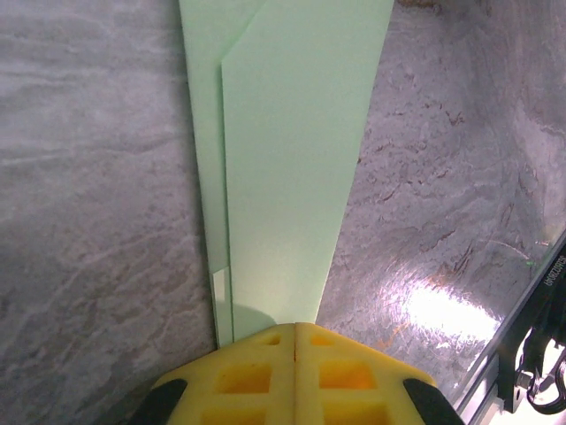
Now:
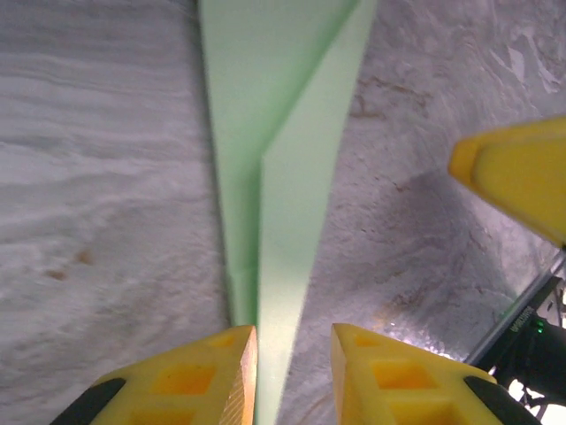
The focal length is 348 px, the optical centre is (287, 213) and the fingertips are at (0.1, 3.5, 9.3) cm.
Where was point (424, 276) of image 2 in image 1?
[471, 236]
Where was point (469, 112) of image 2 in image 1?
[534, 13]
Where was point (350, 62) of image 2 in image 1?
out of view
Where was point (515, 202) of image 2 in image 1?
out of view
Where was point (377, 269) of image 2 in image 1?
[423, 234]
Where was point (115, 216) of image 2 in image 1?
out of view
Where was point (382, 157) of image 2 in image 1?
[435, 73]
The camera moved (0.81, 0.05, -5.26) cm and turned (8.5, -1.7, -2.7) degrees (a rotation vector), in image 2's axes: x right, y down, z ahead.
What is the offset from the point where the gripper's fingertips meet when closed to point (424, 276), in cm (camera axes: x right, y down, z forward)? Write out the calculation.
In image 1: (471, 236)
Lens distortion: small
With the camera's turn undone = (471, 236) rotated by (-8.5, 1.7, 2.7) degrees = (486, 299)
Parallax in x = 486 - 424 = 62 px
Pixels from centre = 486 - 287 = 199 px
Depth = (focal length * move right - pixels from centre * move ahead) / parallax = (348 * 0.81 - 199 * (-5.26)) / 62 = (281.88 - (-1046.74)) / 62 = 1328.62 / 62 = 21.4 cm
Right of the camera = (x - centre x) * depth / focal length = (424 - 287) * 21.4 / 348 = 8.4 cm
Down from the camera = (y - centre y) * depth / focal length = (276 - 213) * 21.4 / 348 = 3.9 cm
From the fingertips = (right, down, depth) - fingertips = (8.4, 3.9, 21.4) - (0.1, 3.5, 9.3) = (8.3, 0.4, 12.1) cm
Would closing now pinch that exact spot? no
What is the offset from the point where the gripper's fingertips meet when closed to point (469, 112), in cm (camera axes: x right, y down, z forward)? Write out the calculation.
In image 1: (534, 13)
Lens distortion: small
With the camera's turn undone = (534, 13) rotated by (-8.5, 1.7, 2.7) degrees = (540, 84)
Parallax in x = 540 - 469 = 71 px
Pixels from centre = 540 - 287 = 253 px
Depth = (focal length * move right - pixels from centre * move ahead) / parallax = (348 * 0.81 - 253 * (-5.26)) / 71 = (281.88 - (-1330.78)) / 71 = 1612.66 / 71 = 22.7 cm
Right of the camera = (x - centre x) * depth / focal length = (469 - 287) * 22.7 / 348 = 11.9 cm
Down from the camera = (y - centre y) * depth / focal length = (112 - 213) * 22.7 / 348 = -6.6 cm
From the fingertips = (right, down, depth) - fingertips = (11.9, -6.6, 22.7) - (0.1, 3.5, 9.3) = (11.8, -10.1, 13.4) cm
Would closing now pinch that exact spot? no
